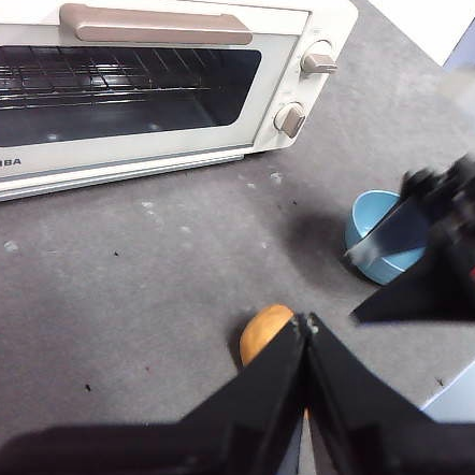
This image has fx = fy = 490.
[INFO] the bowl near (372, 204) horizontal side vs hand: right
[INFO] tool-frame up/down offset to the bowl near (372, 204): down by 0.09 metres
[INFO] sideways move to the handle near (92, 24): left by 0.13 metres
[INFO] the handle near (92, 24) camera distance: 0.30 metres
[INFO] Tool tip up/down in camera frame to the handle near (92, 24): up
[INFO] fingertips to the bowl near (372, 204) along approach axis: 0.42 metres
